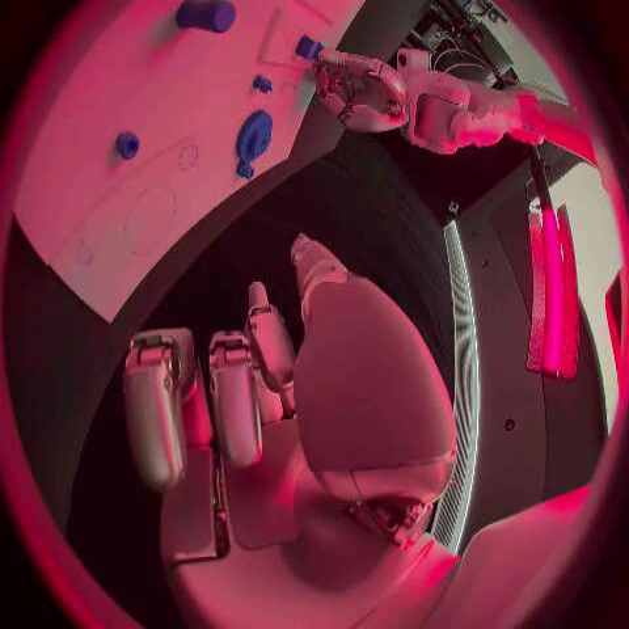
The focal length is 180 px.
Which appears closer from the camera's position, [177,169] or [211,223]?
[177,169]

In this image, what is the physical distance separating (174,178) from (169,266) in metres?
0.117

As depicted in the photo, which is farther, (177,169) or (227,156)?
(227,156)

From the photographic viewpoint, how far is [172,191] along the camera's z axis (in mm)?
130

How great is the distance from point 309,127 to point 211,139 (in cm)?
27.6

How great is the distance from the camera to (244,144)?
17.2cm

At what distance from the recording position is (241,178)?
236 millimetres

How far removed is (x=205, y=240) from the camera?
25.8 centimetres

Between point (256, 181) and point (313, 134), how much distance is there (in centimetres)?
19.7

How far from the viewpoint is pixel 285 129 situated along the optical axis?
0.240 meters

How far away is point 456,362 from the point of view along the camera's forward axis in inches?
57.90

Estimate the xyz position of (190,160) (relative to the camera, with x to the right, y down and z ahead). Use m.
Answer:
(-0.120, -0.122, 0.127)

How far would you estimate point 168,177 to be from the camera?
11.4 cm

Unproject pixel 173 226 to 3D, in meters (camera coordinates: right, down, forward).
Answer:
(-0.162, -0.082, 0.162)

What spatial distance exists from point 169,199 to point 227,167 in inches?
3.48

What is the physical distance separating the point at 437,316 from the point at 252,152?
174.6 centimetres

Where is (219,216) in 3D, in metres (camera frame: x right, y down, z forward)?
(-0.155, -0.131, 0.260)

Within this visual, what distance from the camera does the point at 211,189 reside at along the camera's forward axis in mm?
188

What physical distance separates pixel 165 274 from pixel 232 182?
5.74 inches

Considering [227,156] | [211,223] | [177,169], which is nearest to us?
[177,169]

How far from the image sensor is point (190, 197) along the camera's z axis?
0.161 meters

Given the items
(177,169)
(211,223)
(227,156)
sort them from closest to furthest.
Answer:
(177,169) → (227,156) → (211,223)
